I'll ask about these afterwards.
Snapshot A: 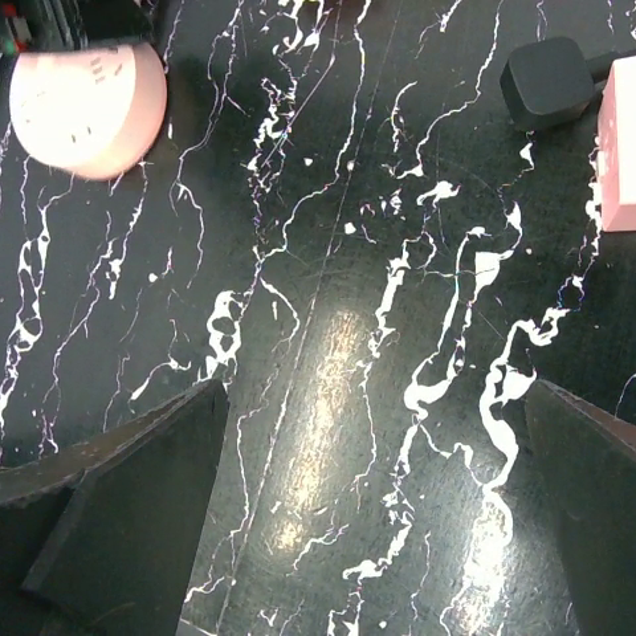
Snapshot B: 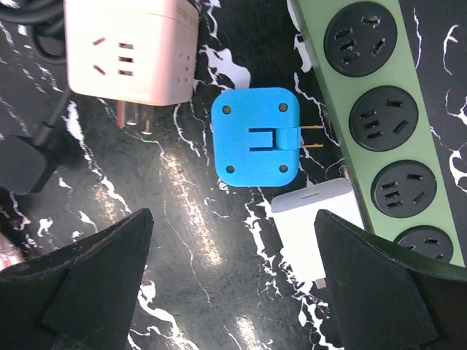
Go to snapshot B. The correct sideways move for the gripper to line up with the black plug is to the left.
